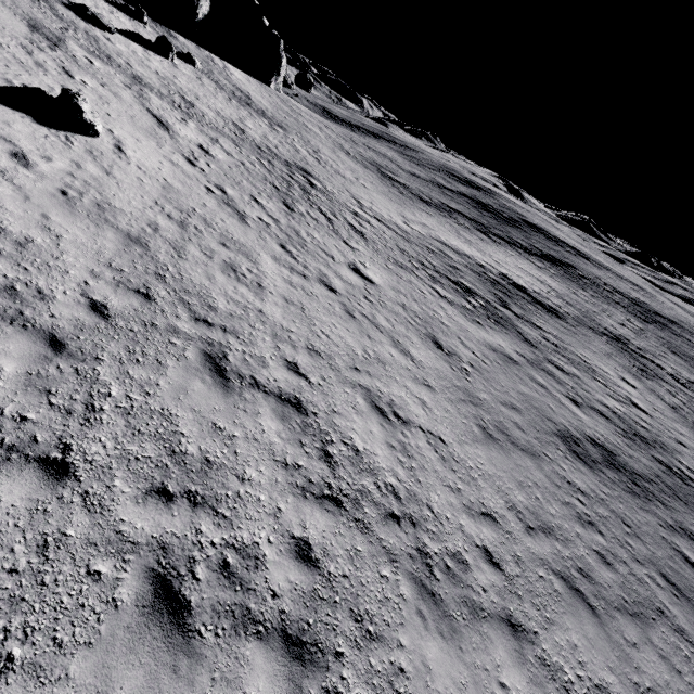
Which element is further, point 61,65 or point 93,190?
point 61,65

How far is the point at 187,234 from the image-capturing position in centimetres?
1035

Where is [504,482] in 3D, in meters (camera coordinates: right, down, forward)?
(4.25, 3.64, 9.34)

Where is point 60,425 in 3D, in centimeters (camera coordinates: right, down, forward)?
(-407, 112, 492)

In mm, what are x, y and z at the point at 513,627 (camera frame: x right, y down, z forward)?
(3007, 5065, 6270)

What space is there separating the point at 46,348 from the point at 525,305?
2666cm

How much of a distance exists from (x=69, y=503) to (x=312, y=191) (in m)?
21.3

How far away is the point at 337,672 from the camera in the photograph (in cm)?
455

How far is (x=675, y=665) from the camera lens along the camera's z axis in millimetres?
7348

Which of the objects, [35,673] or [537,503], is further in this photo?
[537,503]

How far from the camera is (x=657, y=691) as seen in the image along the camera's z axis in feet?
22.0

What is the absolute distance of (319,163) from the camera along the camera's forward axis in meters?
30.5

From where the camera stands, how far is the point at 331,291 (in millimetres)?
12711

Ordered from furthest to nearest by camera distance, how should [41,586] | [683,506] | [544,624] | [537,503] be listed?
1. [683,506]
2. [537,503]
3. [544,624]
4. [41,586]

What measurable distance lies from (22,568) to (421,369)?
33.3 ft

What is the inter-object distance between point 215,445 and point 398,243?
19.7m

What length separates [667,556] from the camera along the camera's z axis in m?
10.1

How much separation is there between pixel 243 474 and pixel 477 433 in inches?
290

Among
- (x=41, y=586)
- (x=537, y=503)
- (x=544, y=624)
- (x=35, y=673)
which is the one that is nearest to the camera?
(x=35, y=673)

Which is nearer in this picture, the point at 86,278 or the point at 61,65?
the point at 86,278

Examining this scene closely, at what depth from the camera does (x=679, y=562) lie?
398 inches

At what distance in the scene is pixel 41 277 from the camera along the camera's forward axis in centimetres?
650

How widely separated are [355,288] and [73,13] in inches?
963
